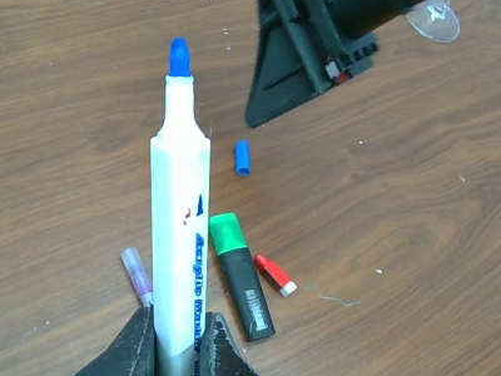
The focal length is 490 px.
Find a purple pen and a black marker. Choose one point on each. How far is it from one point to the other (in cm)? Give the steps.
Purple pen: at (132, 261), depth ≈ 37.7 cm
Black marker: at (229, 242), depth ≈ 39.4 cm
Gap across the image ≈ 7.7 cm
Depth gap = 39.4 - 37.7 = 1.7 cm
Straight-line distance = sqrt(gap across the image^2 + depth gap^2) = sqrt(7.7^2 + 1.7^2) = 7.9 cm
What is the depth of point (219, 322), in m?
0.134
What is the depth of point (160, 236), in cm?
10.6
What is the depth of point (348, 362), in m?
0.398
